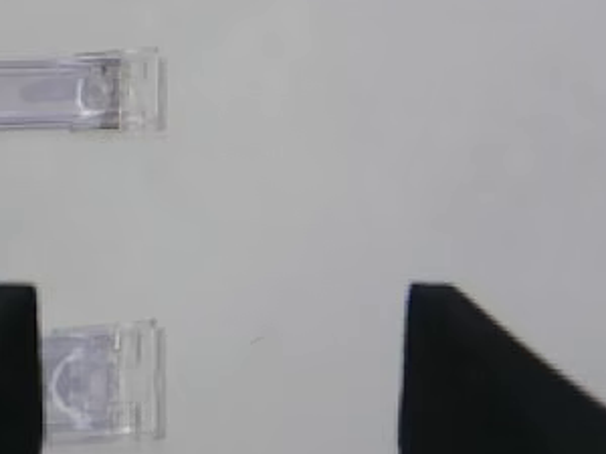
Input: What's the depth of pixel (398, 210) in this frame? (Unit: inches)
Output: Its depth is about 14.3 in.
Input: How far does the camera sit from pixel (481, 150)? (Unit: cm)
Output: The camera is 38.2 cm from pixel (481, 150).
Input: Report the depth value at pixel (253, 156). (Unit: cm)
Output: 36.6 cm or so.
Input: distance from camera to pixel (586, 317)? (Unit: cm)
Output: The camera is 35.1 cm from pixel (586, 317).
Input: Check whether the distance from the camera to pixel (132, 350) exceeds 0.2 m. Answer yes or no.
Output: Yes.
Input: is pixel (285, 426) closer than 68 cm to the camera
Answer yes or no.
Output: Yes.
